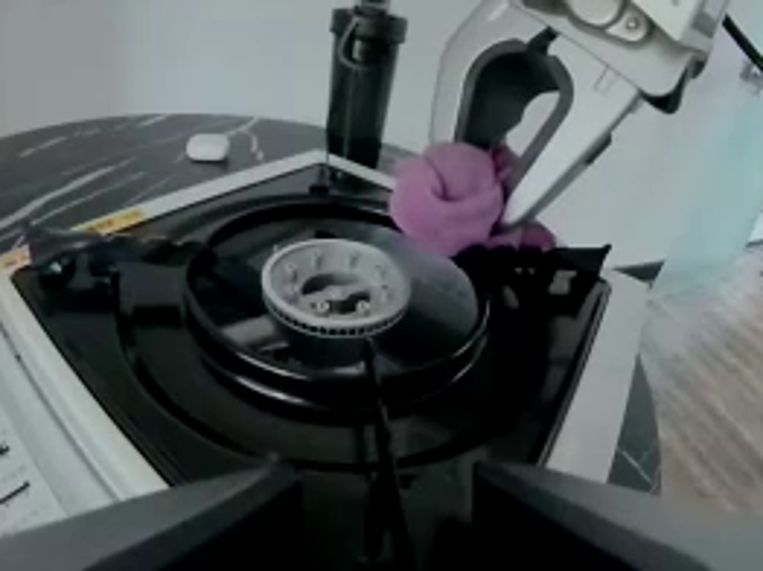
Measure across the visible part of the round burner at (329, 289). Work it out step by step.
Real size ≈ 6.4 cm
Endpoints: (263, 289), (409, 289)
Size in the image = 409 - 263 = 146 px
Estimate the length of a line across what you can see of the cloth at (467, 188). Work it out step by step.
Real size ≈ 4.9 cm
Endpoints: (462, 144), (474, 246)
Size in the image = √((474 - 462)² + (246 - 144)²) = 103 px
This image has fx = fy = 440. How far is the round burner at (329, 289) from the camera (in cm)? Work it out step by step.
Distance = focal length · real size / size in the image = 440 · 6.4 / 146 = 19.3 cm
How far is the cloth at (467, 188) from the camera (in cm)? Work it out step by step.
Distance = focal length · real size / size in the image = 440 · 4.9 / 103 = 20.9 cm
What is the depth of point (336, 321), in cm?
17.2
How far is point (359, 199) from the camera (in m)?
0.255
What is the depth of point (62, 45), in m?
0.701
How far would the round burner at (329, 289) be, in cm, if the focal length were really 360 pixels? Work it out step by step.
Distance = focal length · real size / size in the image = 360 · 6.4 / 146 = 15.8 cm
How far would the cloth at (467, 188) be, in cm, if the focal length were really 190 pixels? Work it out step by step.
Distance = focal length · real size / size in the image = 190 · 4.9 / 103 = 9.0 cm
